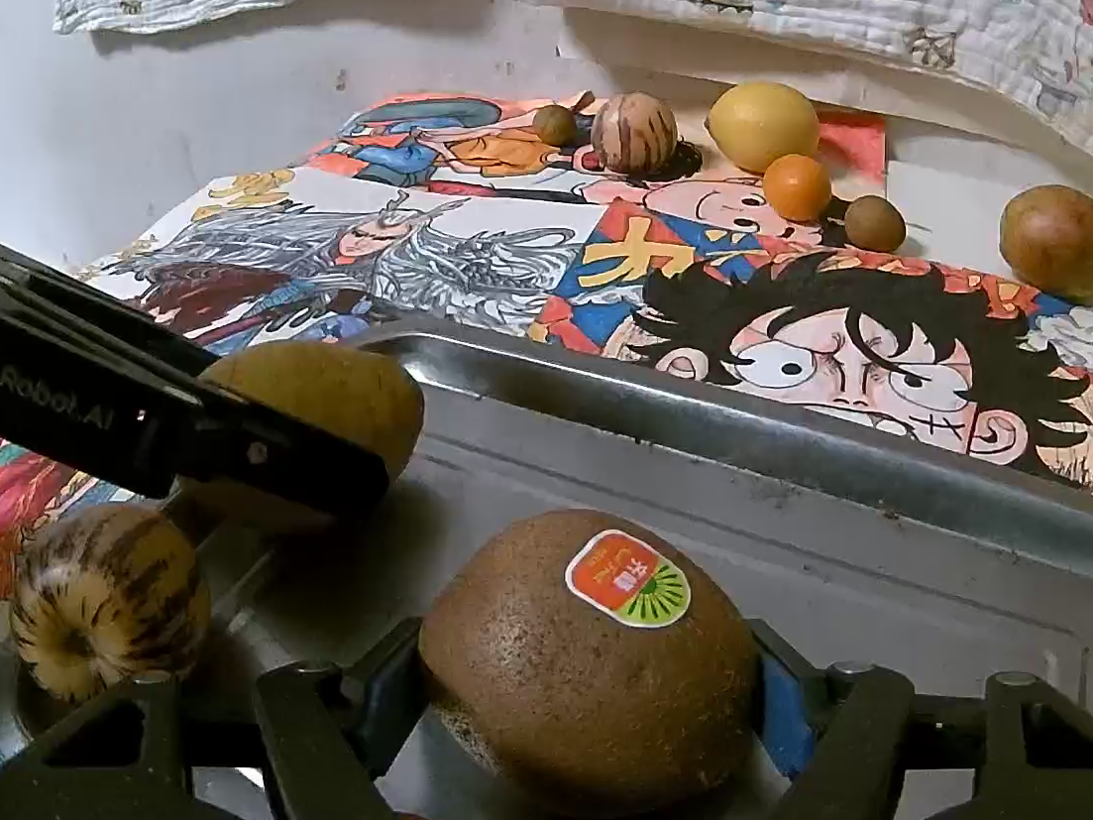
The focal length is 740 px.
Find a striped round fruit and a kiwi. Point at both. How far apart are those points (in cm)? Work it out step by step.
Striped round fruit: at (110, 602), depth ≈ 13.4 cm
Kiwi: at (605, 714), depth ≈ 10.5 cm
Difference in the image plane ≈ 10.6 cm
Depth difference = 13.4 - 10.5 = 2.9 cm
Distance = √(difference in the image plane² + depth difference²) = √(10.6² + 2.9²) = 11.0 cm
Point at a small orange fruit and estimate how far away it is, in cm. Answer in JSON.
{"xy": [793, 181], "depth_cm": 33.7}
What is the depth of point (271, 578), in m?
0.194
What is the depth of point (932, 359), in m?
0.258
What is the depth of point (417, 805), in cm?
14.5
